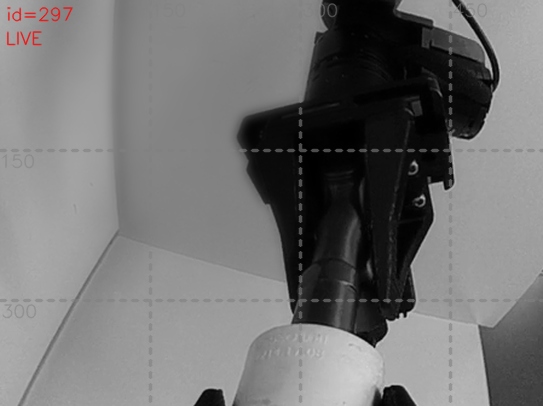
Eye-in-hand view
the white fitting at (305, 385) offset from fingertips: Left by 2 millimeters, up by 15 millimeters and back by 6 millimeters.
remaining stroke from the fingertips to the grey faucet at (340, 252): 56 millimeters.
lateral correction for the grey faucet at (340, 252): Right by 10 millimeters.
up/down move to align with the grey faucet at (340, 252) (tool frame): Up by 7 millimeters.
